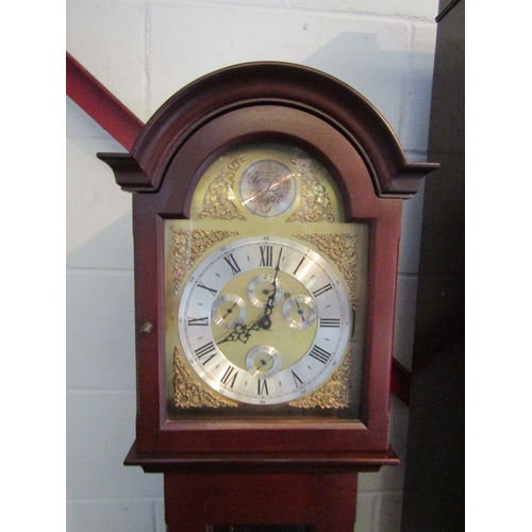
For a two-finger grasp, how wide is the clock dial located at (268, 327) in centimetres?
Approx. 24.7 cm
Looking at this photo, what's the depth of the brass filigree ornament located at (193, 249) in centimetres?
Approx. 68.3 cm
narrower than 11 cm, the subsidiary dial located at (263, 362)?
Yep
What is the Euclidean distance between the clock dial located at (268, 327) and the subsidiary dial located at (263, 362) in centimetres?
Approx. 5.2 cm
